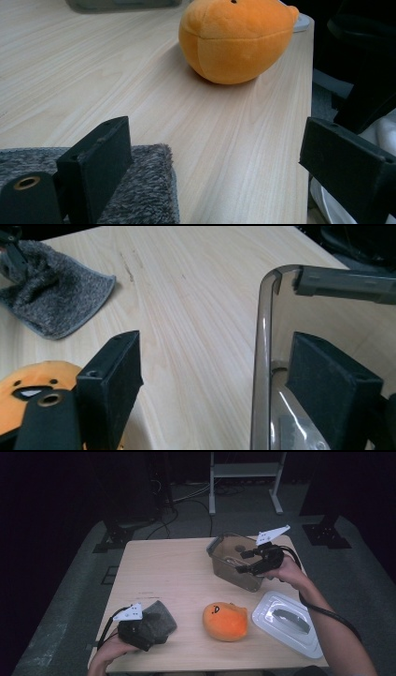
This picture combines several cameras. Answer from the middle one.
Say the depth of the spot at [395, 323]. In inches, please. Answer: 9.7 in.
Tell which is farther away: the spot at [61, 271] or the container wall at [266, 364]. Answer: The spot at [61, 271].
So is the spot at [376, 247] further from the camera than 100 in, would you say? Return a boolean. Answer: False
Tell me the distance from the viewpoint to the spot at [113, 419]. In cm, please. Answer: 7.2 cm.
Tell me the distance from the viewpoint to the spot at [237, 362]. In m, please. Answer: 0.318 m.
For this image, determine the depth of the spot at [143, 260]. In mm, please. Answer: 445 mm.
